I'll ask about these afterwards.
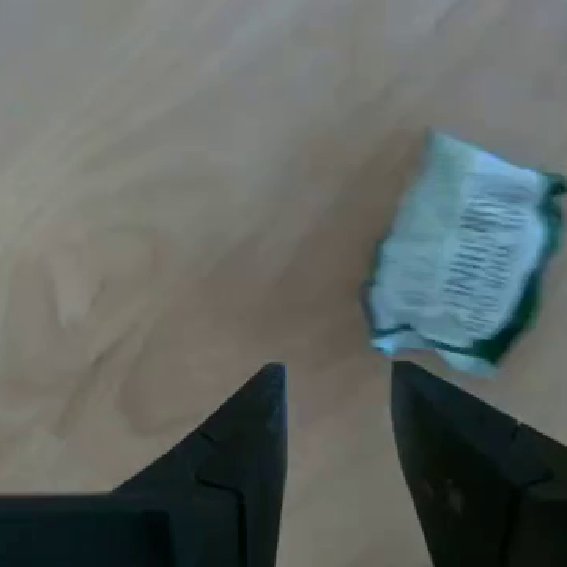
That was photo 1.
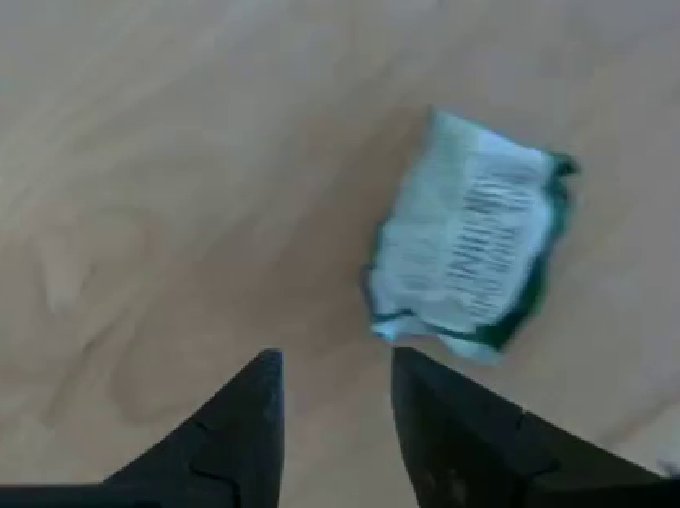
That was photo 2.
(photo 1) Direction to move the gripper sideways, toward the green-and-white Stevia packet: right.
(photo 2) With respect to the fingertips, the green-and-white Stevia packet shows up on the right side of the frame.
